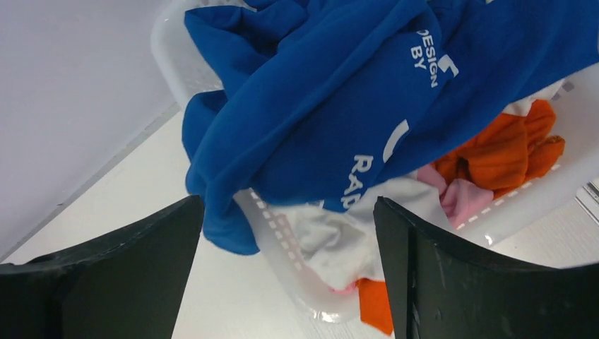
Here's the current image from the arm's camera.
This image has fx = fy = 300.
**Question:** Which side of the image is free of the orange shirt at pixel 508,149, left or right?
**Answer:** left

**Question:** Which side edge of the image, right or left, would the orange shirt at pixel 508,149 reach if pushed sideways along the longest route out?
**Answer:** left

